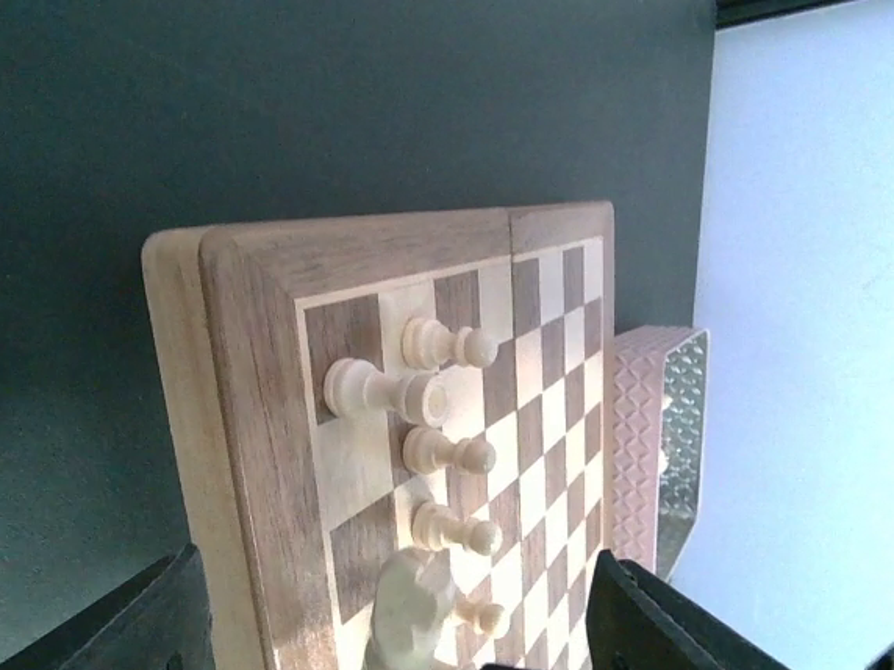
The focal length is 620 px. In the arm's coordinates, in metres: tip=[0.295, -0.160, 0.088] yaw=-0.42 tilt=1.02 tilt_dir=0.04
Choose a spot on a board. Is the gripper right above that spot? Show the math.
Board: pixel (302, 495)
Going straight down, the gripper lands at: (116, 507)
Gap right in the picture ~ 0.036 m
Gap up in the picture ~ 0.000 m
Picture right, in the arm's axes = (cos(yaw), sin(yaw)) = (cos(-0.42), sin(-0.42)) = (0.913, -0.408)
Picture up, in the arm's axes = (-sin(yaw), cos(yaw)) = (0.408, 0.913)
Move = gap right * picture right + gap up * picture up = 0.036 * (0.913, -0.408) + 0.000 * (0.408, 0.913) = (0.033, -0.015) m
Goal = tip + move = (0.295, -0.160) + (0.033, -0.015) = (0.328, -0.175) m
Distance to move = sqrt(0.033**2 + (-0.015)**2) = 0.036 m
Lined up (within 0.02 m)? 0.036 >= 0.02, so no
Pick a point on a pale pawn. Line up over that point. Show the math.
Pale pawn: pixel (430, 344)
Going straight down, the gripper lands at: (116, 507)
Gap right in the picture ~ 0.079 m
Gap up in the picture ~ 0.039 m
Picture right, in the arm's axes = (cos(yaw), sin(yaw)) = (cos(-0.42), sin(-0.42)) = (0.913, -0.408)
Picture up, in the arm's axes = (-sin(yaw), cos(yaw)) = (0.408, 0.913)
Move = gap right * picture right + gap up * picture up = 0.079 * (0.913, -0.408) + 0.039 * (0.408, 0.913) = (0.088, 0.003) m
Goal = tip + move = (0.295, -0.160) + (0.088, 0.003) = (0.383, -0.157) m
Distance to move = sqrt(0.088**2 + 0.003**2) = 0.088 m
Already lined up (within 0.02 m)? 0.088 >= 0.02, so no
